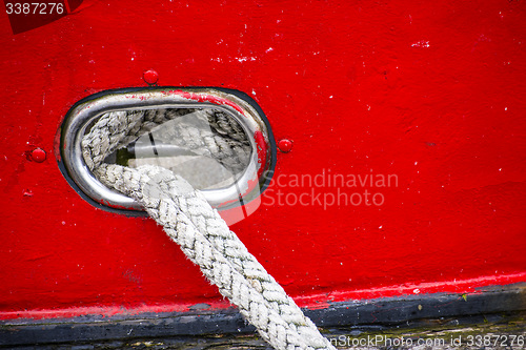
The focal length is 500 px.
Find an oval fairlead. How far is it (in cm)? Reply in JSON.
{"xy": [175, 142], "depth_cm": 66.0}
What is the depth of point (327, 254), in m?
0.648
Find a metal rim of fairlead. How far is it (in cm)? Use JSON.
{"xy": [154, 102], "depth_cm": 56.9}
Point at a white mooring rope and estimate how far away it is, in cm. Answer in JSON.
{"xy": [200, 225], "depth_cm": 56.3}
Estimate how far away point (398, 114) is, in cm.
60.1
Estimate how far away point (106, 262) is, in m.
0.631
